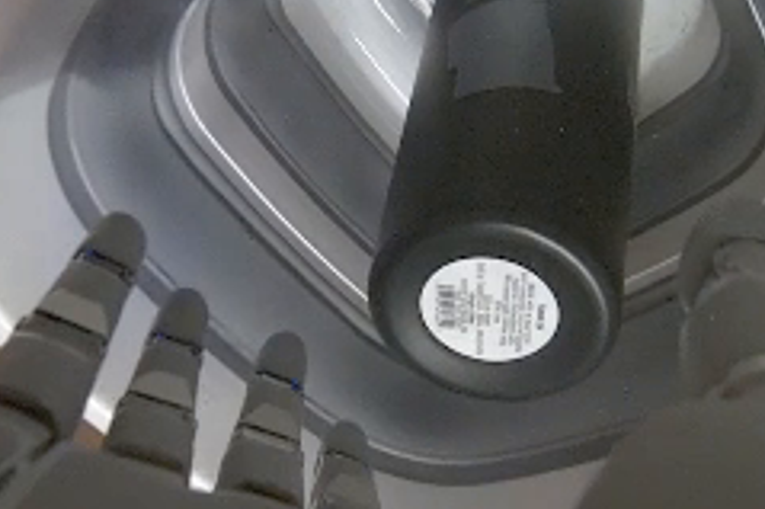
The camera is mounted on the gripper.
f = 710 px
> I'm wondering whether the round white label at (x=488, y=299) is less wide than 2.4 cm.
Nope
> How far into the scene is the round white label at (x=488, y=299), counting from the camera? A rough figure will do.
19 cm
